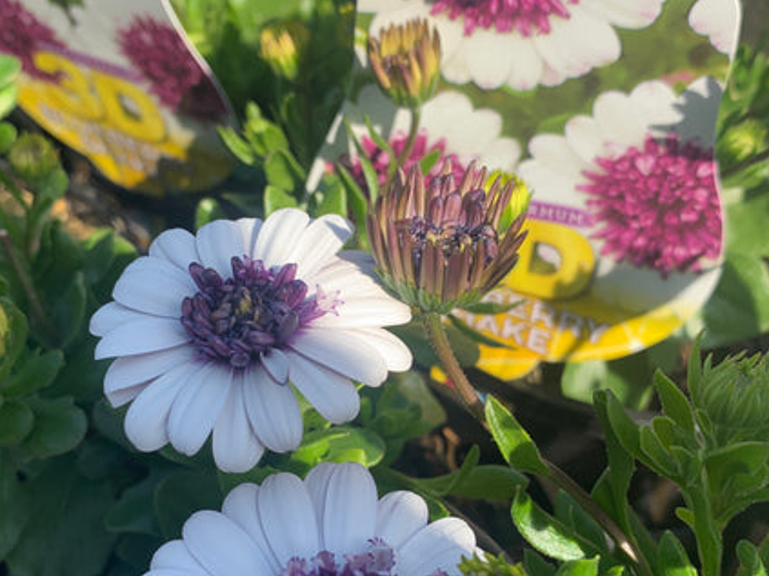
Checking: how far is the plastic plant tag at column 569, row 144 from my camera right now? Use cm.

31.2

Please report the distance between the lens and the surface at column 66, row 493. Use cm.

32.1

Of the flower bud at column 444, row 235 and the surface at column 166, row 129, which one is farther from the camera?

surface at column 166, row 129

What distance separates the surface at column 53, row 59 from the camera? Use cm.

38.2

